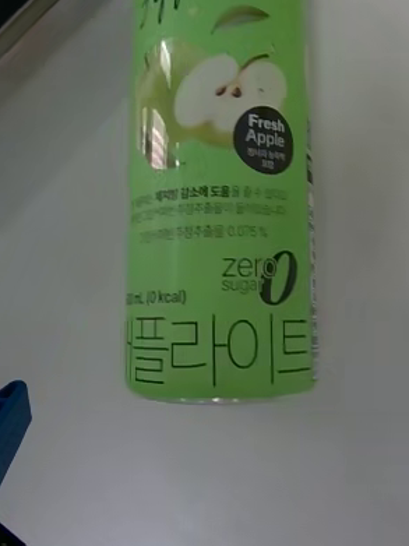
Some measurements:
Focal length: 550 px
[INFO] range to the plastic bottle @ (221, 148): 0.160 m.
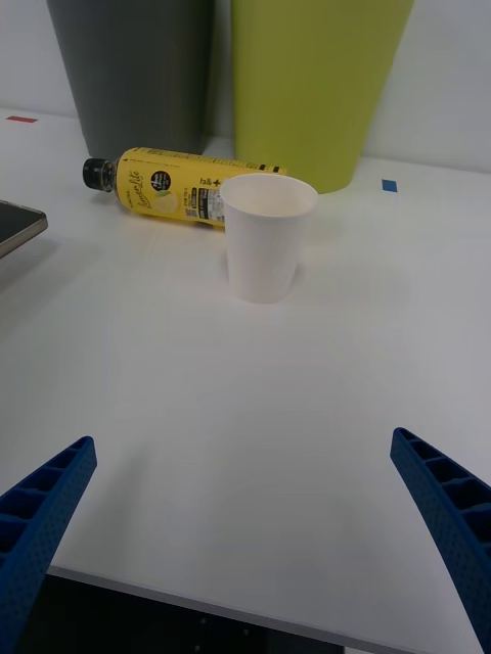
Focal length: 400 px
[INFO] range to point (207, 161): 0.375 m.
